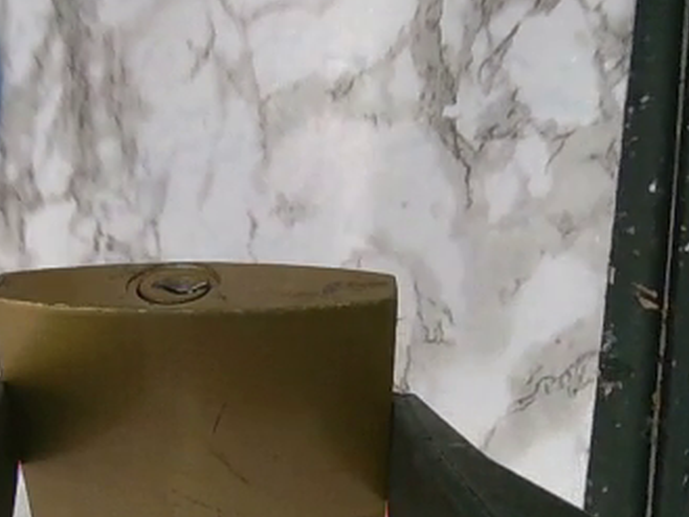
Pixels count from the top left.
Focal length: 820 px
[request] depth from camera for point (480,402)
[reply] 0.364 m
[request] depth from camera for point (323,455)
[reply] 0.134 m
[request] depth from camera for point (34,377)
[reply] 0.130 m
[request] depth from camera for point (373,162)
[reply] 0.382 m
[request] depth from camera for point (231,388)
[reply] 0.128 m
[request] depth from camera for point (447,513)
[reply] 0.101 m
